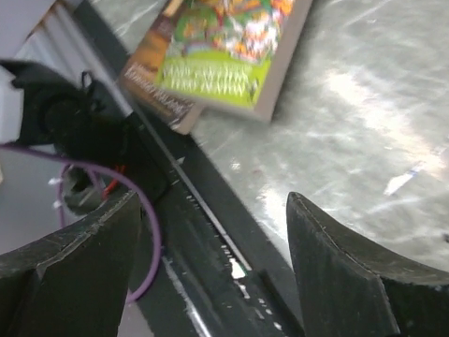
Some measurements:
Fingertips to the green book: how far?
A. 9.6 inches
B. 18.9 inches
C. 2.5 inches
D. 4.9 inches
A.
